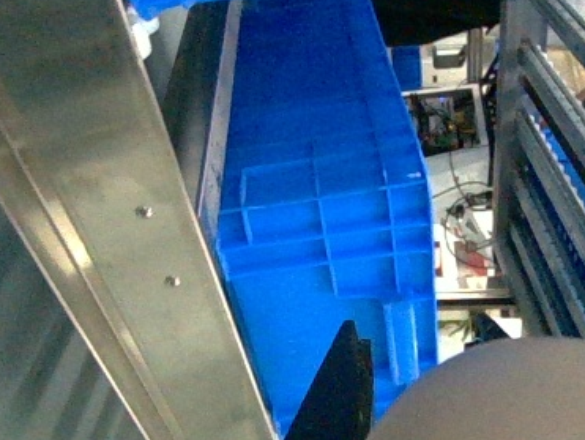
1. From the camera's point of view, is the point at column 566, row 229 or the point at column 517, row 257 farther away?
point at column 517, row 257
2. Is it the point at column 260, row 150 or the point at column 115, row 355 that's closer to the camera?
point at column 115, row 355
3. How far does the camera sit from the point at column 335, row 249 in cm? Roughly is fine. Just the number.
47
4. What depth would a depth sensor at the camera report for the point at column 565, row 30 in cm? Roughly is fine. Just the number.
102
